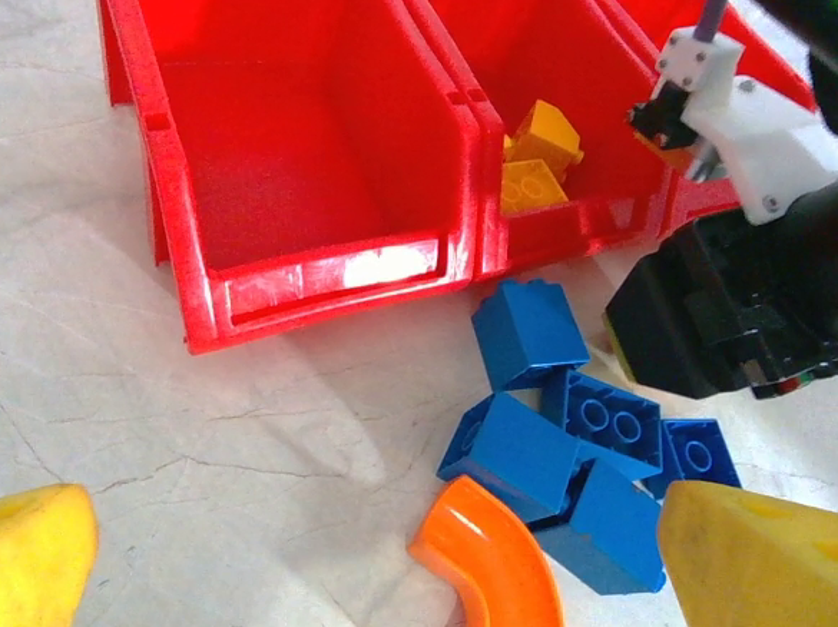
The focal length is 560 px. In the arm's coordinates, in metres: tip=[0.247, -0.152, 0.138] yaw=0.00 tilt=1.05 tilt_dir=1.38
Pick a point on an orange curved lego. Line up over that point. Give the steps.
Orange curved lego: at (470, 543)
Going straight down, the gripper lands at: (262, 588)
Offset right in the picture ≈ 0.072 m
Offset up in the picture ≈ 0.016 m
Picture right, in the arm's axes = (cos(yaw), sin(yaw)) = (cos(0.00), sin(0.00)) = (1.000, 0.000)
Picture up, in the arm's axes = (-sin(yaw), cos(yaw)) = (0.000, 1.000)
Move = offset right * picture right + offset up * picture up = 0.072 * (1.000, 0.000) + 0.016 * (0.000, 1.000) = (0.072, 0.016) m
New position = tip + move = (0.247, -0.152) + (0.072, 0.016) = (0.319, -0.136) m
Distance to move = sqrt(0.072^2 + 0.016^2) = 0.074 m
Lined up to begin with (within 0.02 m)? 0.074 >= 0.02, so no
